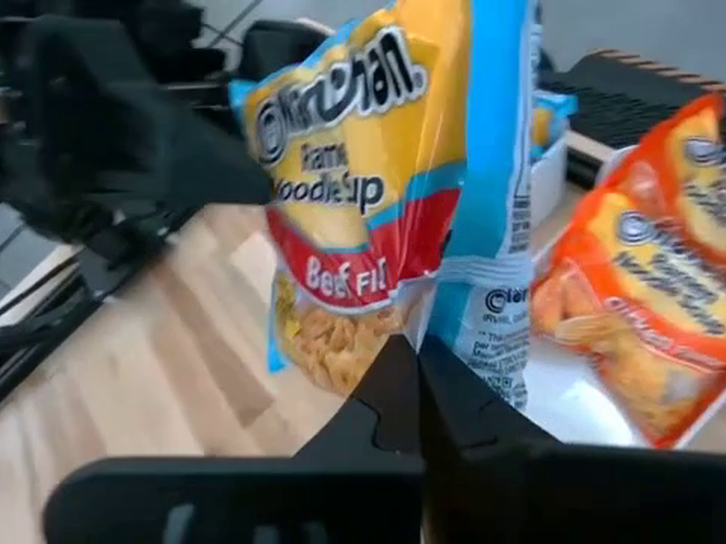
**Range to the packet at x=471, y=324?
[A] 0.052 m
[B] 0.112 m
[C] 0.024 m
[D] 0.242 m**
B

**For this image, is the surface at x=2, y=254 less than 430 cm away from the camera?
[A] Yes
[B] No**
A

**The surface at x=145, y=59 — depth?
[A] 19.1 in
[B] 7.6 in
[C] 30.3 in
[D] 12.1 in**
B

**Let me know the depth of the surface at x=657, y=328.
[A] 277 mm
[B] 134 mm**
A

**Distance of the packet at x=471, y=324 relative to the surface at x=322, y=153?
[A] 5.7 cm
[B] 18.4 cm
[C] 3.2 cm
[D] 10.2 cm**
A

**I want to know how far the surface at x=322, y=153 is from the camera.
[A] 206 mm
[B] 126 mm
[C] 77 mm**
B

